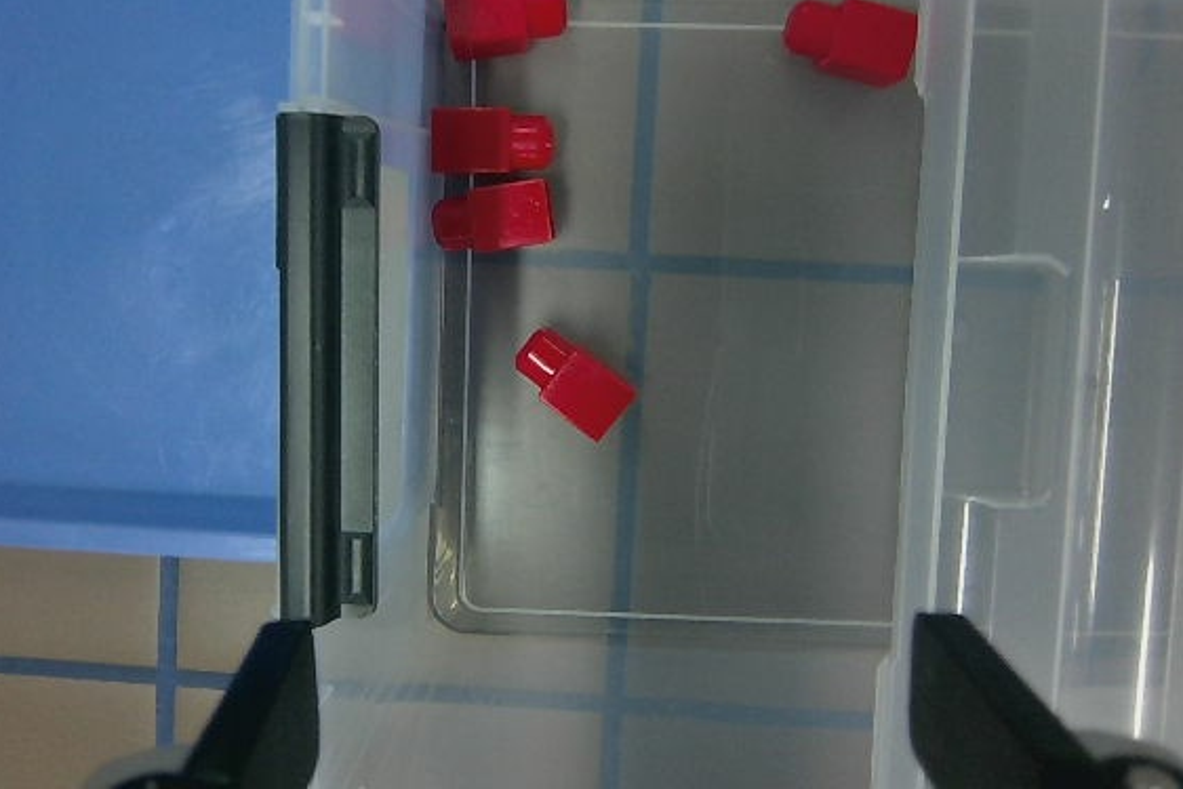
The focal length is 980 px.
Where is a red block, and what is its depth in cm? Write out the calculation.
Position in the image: (579, 388)
Edges: (525, 343), (617, 417)
Span in pixels = sqrt((617 - 525)^2 + (417 - 343)^2) = 118 px
True span: about 5.6 cm
Distance = focal length * true span / span in pixels = 980 * 5.6 / 118 = 46.5 cm
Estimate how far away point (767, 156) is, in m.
0.487
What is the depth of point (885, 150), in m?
0.484
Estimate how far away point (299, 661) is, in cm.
13.6
